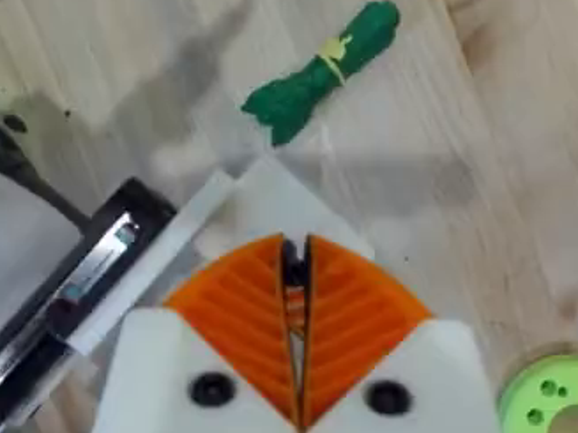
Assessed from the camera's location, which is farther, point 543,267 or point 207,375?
point 543,267

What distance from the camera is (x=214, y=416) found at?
0.426 ft

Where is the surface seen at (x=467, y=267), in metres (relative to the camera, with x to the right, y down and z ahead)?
(0.109, 0.031, 0.395)

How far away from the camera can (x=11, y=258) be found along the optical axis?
0.590 ft

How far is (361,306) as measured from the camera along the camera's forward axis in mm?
168

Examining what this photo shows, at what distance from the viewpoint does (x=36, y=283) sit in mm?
192

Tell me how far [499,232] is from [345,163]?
0.337 feet

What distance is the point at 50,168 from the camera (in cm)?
38.6

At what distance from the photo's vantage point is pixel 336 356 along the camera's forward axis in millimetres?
155

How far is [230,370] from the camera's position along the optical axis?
0.145m

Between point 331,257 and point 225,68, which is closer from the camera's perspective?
point 331,257

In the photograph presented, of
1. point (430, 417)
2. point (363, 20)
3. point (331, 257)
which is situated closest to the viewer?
point (430, 417)

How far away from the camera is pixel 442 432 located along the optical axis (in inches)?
4.93

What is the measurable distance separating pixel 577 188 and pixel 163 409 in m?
0.334

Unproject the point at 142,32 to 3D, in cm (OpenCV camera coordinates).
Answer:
(-8.6, -10.8, 38.0)

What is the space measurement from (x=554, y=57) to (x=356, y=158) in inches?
5.18

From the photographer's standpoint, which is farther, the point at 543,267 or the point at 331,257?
the point at 543,267

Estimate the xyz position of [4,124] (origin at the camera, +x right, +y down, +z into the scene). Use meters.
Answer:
(-0.169, -0.055, 0.383)

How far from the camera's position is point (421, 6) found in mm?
383

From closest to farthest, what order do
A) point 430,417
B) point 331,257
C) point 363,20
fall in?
1. point 430,417
2. point 331,257
3. point 363,20

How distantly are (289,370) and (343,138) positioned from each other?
25.2 centimetres

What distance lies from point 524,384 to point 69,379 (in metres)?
0.275

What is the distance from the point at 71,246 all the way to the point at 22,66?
0.225 m
